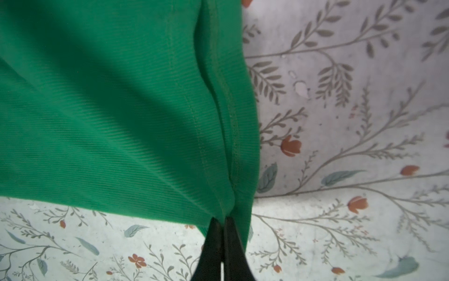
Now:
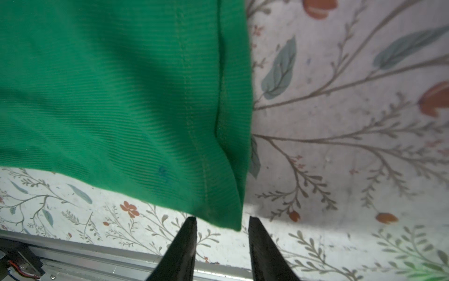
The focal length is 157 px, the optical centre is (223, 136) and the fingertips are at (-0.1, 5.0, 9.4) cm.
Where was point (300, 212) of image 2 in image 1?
[282, 266]
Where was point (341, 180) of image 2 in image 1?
[308, 245]
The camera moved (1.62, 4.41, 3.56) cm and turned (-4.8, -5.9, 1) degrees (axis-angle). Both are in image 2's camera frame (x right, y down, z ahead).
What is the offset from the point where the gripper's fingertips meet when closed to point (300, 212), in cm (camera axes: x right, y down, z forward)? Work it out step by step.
In image 1: (282, 266)
Lens distortion: small, but non-square pixels can throw off triangulation
Depth by eye ≈ 9.3 cm
Right of the camera ≈ 4.6 cm
Down from the camera ≈ 4.2 cm
Offset = (right, down, depth) - fingertips = (4.6, 4.2, 9.3) - (-0.1, 5.0, 9.4) = (4.7, -0.8, -0.1) cm
Between the fingers? maybe
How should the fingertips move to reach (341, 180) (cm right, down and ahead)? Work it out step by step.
In image 1: (308, 245)
Lens distortion: small, but non-square pixels can throw off triangulation
Depth by eye ≈ 8.0 cm
Right of the camera = (x - centre x) * depth / focal length = (341 - 223) * 8.0 / 157 = 6.0 cm
Down from the camera = (y - centre y) * depth / focal length = (180 - 136) * 8.0 / 157 = 2.2 cm
Offset = (right, down, depth) - fingertips = (6.0, 2.2, 8.0) - (-0.1, 5.0, 9.4) = (6.1, -2.8, -1.4) cm
Between the fingers? no
